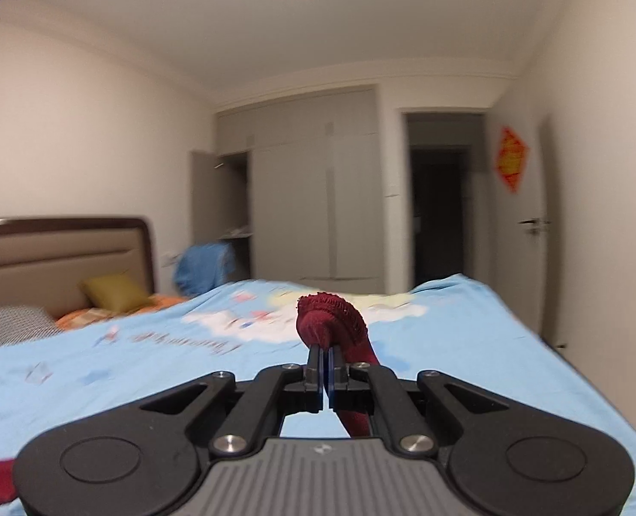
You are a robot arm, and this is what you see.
(1) Which is more close to camera, the point at (93, 89) or the point at (129, 112)?
Solution: point at (93, 89)
(2) Looking at this photo, would you say the point at (300, 282) is nearer to the camera than the point at (131, 313)? (Y/N)
Solution: N.
(3) Of the point at (559, 125) and the point at (255, 224), which has the smaller depth?
Solution: point at (559, 125)
